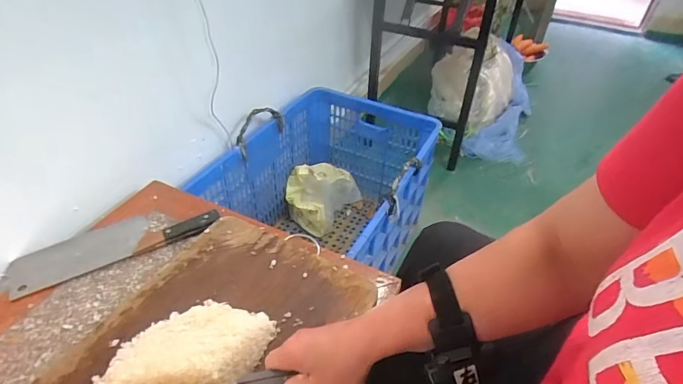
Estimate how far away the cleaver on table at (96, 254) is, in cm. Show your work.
Endpoints: (0, 287), (214, 209)
Actual span ≈ 35.8 cm
Span in pixels = sqrt((214 - 0)^2 + (287 - 209)^2) = 228 px
Focal length ≈ 410 px
Distance from the camera = focal length * actual span / span in pixels = 410 * 35.8 / 228 = 64.4 cm
